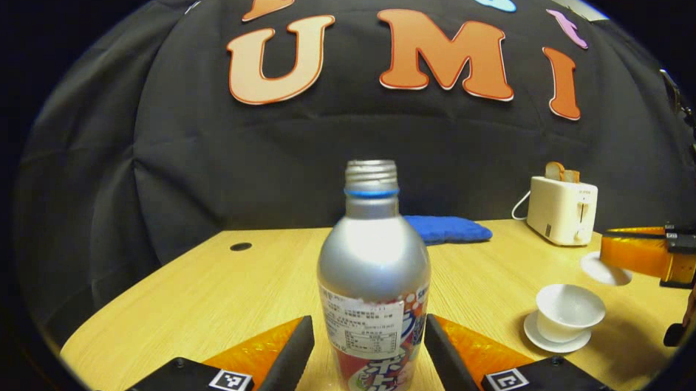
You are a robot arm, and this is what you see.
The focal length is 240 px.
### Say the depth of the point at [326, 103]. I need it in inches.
around 19.7 inches

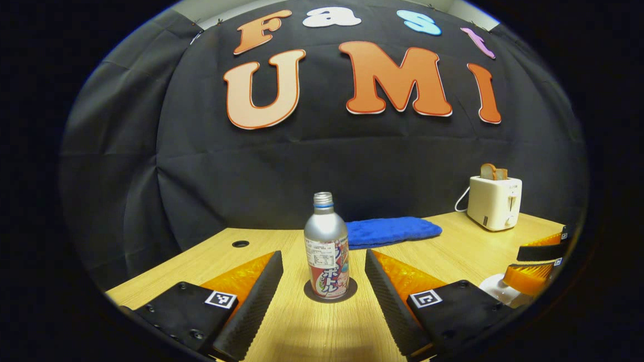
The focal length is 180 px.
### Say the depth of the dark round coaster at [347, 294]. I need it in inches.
around 8.5 inches

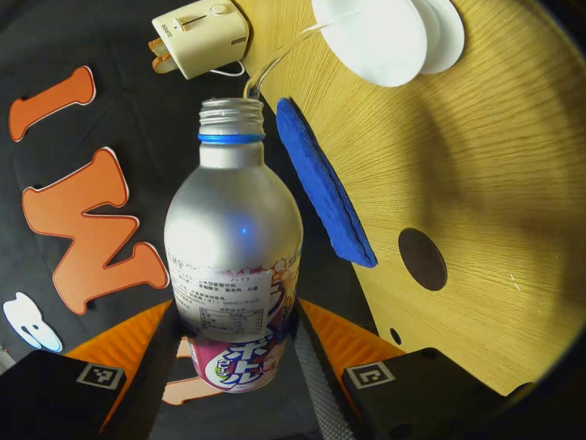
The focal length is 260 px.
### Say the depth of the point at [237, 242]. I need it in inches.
around 3.5 inches

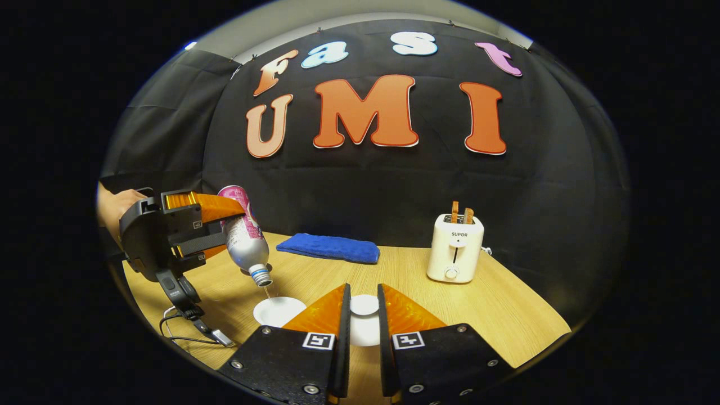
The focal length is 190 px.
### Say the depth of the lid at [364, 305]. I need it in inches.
around 4.5 inches

